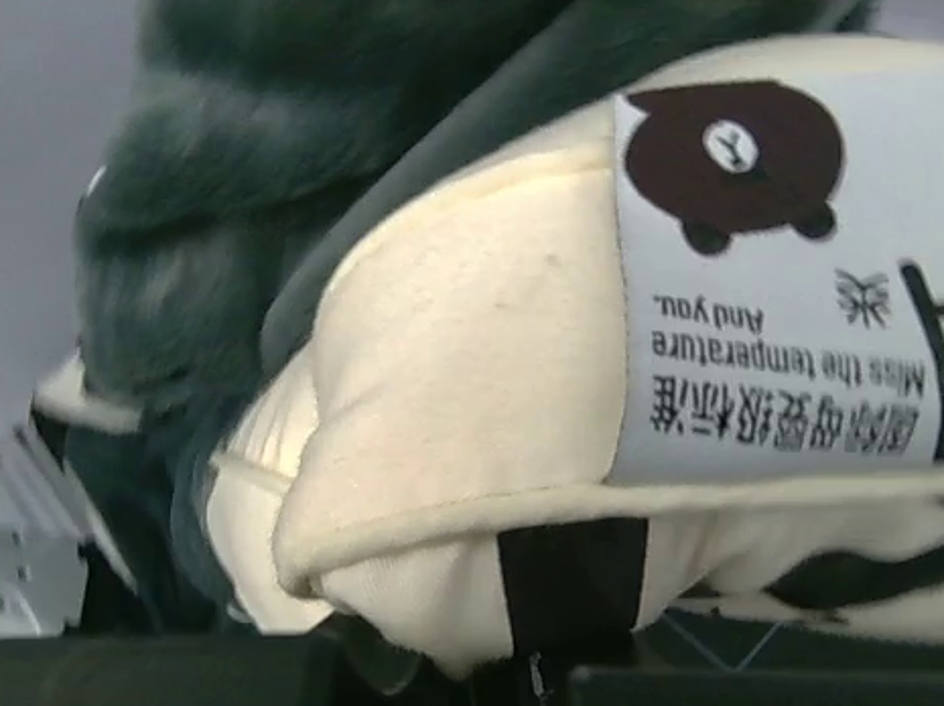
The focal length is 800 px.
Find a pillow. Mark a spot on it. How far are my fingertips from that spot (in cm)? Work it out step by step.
Where the fingertips would meet: at (479, 523), depth ≈ 14.9 cm
Pillow: at (435, 479), depth ≈ 7.8 cm
Forward = object depth − fingertip depth = 7.8 − 14.9 = -7.1 cm
Right of the fingertips ≈ -0.3 cm
Down from the fingertips ≈ -1.3 cm
Total distance = √(forward² + right² + down²) = √((-7.1)² + (-0.3)² + (-1.3)²) = 7.2 cm
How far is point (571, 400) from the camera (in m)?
0.076
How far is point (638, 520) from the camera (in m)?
0.079
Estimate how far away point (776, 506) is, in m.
0.080
